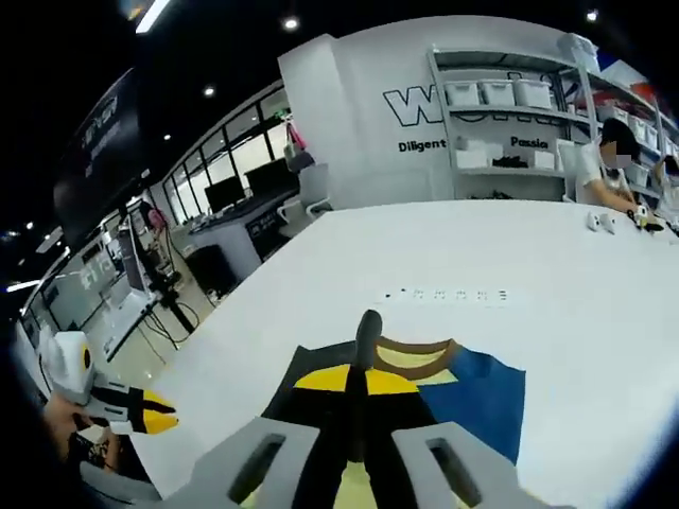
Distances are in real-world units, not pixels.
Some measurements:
The distance of the point at 467,410 from the point at 254,369 is about 14 inches.
Looking through the camera, the point at 467,410 is about 8 inches away.
Of the point at 514,231 and the point at 308,129, the shallower in depth is the point at 514,231.
